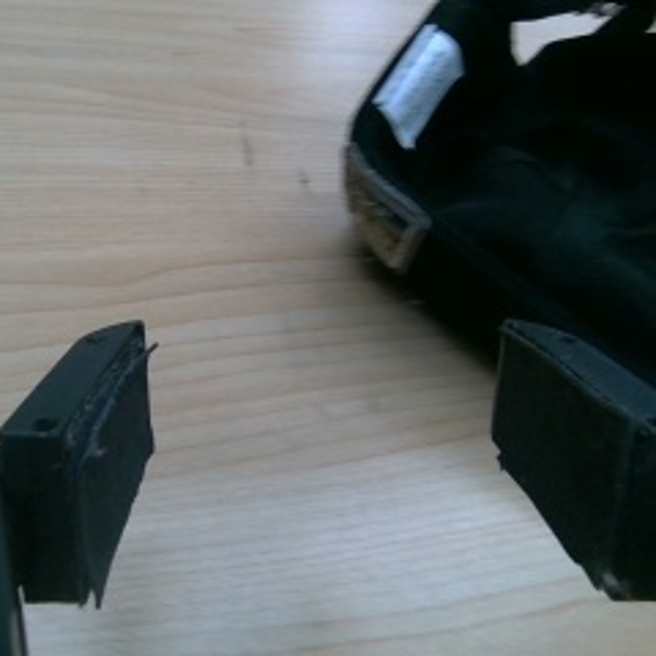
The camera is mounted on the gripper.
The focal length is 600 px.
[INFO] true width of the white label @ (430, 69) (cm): 1.6
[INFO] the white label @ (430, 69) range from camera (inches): 6.5
